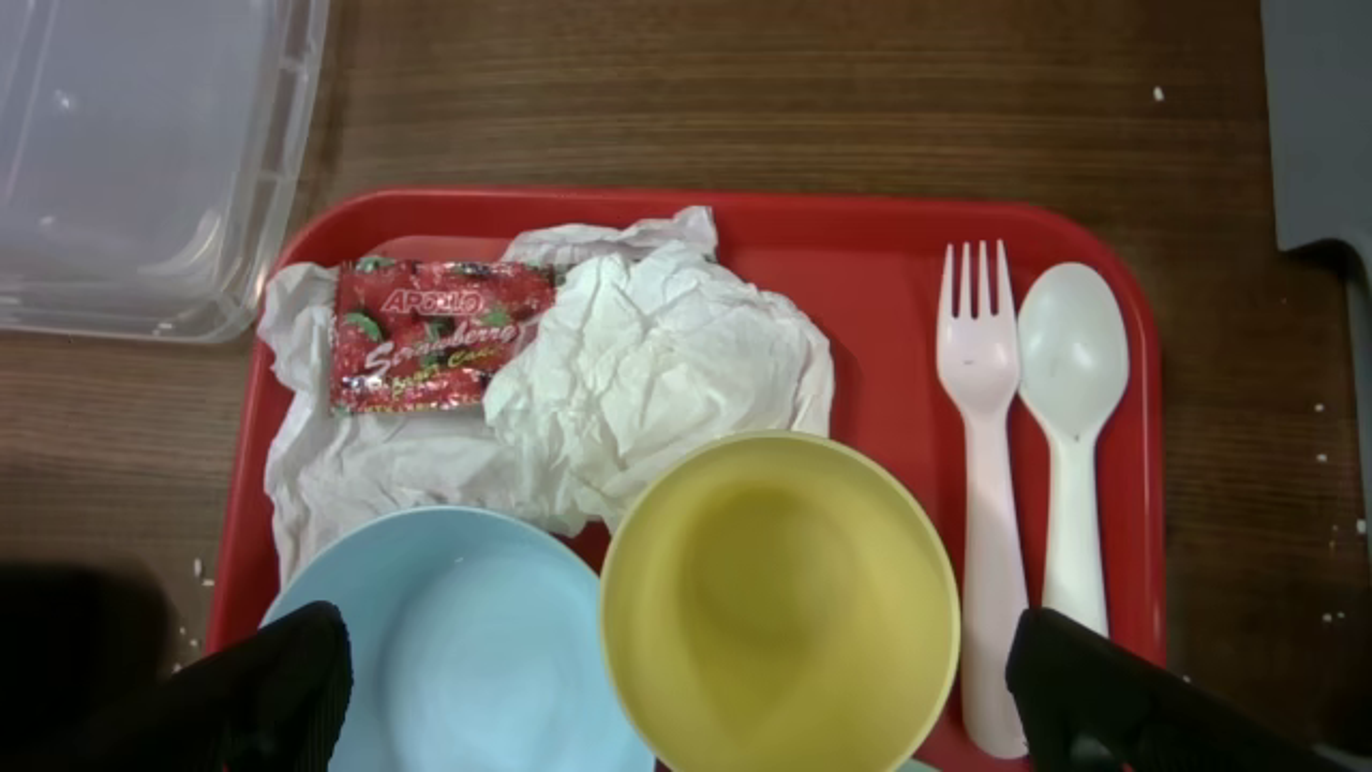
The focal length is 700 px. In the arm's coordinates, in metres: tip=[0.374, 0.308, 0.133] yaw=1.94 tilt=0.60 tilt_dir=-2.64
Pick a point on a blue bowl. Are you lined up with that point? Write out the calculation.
Blue bowl: at (464, 592)
Where the gripper would land if it went straight down: (718, 561)
Error right in the picture ~ -0.086 m
Error up in the picture ~ -0.012 m
Picture right, in the arm's axes = (cos(yaw), sin(yaw)) = (cos(1.94), sin(1.94)) = (-0.361, 0.933)
Picture up, in the arm's axes = (-sin(yaw), cos(yaw)) = (-0.933, -0.361)
Move = error right * picture right + error up * picture up = -0.086 * (-0.361, 0.933) + (-0.012) * (-0.933, -0.361) = (0.042, -0.076) m
New position = tip + move = (0.374, 0.308) + (0.042, -0.076) = (0.416, 0.232) m
Distance to move = sqrt(0.042**2 + (-0.076)**2) = 0.087 m
Lined up (within 0.02 m)? 0.087 >= 0.02, so no
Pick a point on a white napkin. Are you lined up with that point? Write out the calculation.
White napkin: at (674, 361)
Where the gripper would land if it went straight down: (718, 561)
Error right in the picture ~ -0.013 m
Error up in the picture ~ 0.064 m
Picture right, in the arm's axes = (cos(yaw), sin(yaw)) = (cos(1.94), sin(1.94)) = (-0.361, 0.933)
Picture up, in the arm's axes = (-sin(yaw), cos(yaw)) = (-0.933, -0.361)
Move = error right * picture right + error up * picture up = -0.013 * (-0.361, 0.933) + 0.064 * (-0.933, -0.361) = (-0.055, -0.035) m
New position = tip + move = (0.374, 0.308) + (-0.055, -0.035) = (0.319, 0.273) m
Distance to move = sqrt((-0.055)**2 + (-0.035)**2) = 0.065 m
Lined up (within 0.02 m)? 0.065 >= 0.02, so no
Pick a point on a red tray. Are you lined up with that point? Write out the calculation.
Red tray: at (845, 254)
Where the gripper would land if it went straight down: (718, 561)
Error right in the picture ~ 0.045 m
Error up in the picture ~ 0.104 m
Picture right, in the arm's axes = (cos(yaw), sin(yaw)) = (cos(1.94), sin(1.94)) = (-0.361, 0.933)
Picture up, in the arm's axes = (-sin(yaw), cos(yaw)) = (-0.933, -0.361)
Move = error right * picture right + error up * picture up = 0.045 * (-0.361, 0.933) + 0.104 * (-0.933, -0.361) = (-0.113, 0.004) m
New position = tip + move = (0.374, 0.308) + (-0.113, 0.004) = (0.261, 0.312) m
Distance to move = sqrt((-0.113)**2 + 0.004**2) = 0.113 m
Lined up (within 0.02 m)? 0.113 >= 0.02, so no
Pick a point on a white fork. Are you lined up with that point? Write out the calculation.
White fork: at (978, 342)
Where the gripper would land if it went straight down: (718, 561)
Error right in the picture ~ 0.085 m
Error up in the picture ~ 0.071 m
Picture right, in the arm's axes = (cos(yaw), sin(yaw)) = (cos(1.94), sin(1.94)) = (-0.361, 0.933)
Picture up, in the arm's axes = (-sin(yaw), cos(yaw)) = (-0.933, -0.361)
Move = error right * picture right + error up * picture up = 0.085 * (-0.361, 0.933) + 0.071 * (-0.933, -0.361) = (-0.097, 0.054) m
New position = tip + move = (0.374, 0.308) + (-0.097, 0.054) = (0.277, 0.362) m
Distance to move = sqrt((-0.097)**2 + 0.054**2) = 0.111 m
Lined up (within 0.02 m)? 0.111 >= 0.02, so no
